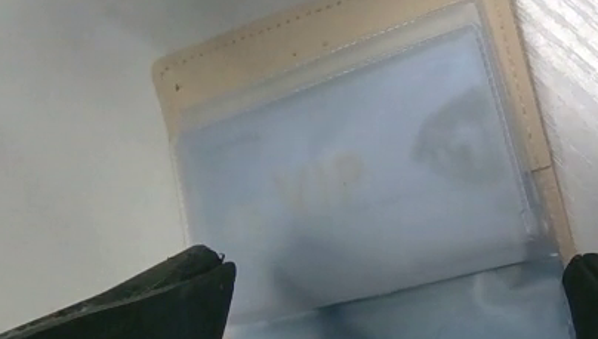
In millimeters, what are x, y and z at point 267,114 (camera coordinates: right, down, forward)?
(-8, -15, 181)

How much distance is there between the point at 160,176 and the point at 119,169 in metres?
0.017

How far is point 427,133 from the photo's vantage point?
6.44 inches

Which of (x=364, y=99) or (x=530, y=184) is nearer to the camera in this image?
(x=530, y=184)

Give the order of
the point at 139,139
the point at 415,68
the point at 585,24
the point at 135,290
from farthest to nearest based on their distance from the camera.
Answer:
the point at 139,139
the point at 415,68
the point at 585,24
the point at 135,290

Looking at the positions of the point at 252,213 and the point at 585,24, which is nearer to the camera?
the point at 585,24

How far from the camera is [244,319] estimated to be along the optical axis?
0.182m

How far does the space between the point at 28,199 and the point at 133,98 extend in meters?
0.056

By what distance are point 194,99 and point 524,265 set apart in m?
0.110

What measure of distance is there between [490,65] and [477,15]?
13 mm

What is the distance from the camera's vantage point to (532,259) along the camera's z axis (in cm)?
14.6

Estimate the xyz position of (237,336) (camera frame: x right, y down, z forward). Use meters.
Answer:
(-0.016, 0.047, 0.184)

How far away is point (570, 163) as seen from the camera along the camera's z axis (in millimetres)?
145

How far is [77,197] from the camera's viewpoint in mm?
225

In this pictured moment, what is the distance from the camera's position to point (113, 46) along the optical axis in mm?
219

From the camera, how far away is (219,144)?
7.52 inches

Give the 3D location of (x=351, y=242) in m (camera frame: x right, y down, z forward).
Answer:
(0.015, 0.019, 0.170)

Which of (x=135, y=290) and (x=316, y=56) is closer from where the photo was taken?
(x=135, y=290)

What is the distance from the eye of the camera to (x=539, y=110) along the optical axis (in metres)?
0.149

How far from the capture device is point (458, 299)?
0.496 feet

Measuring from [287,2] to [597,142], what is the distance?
9.5 cm

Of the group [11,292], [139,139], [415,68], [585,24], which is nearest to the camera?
[585,24]
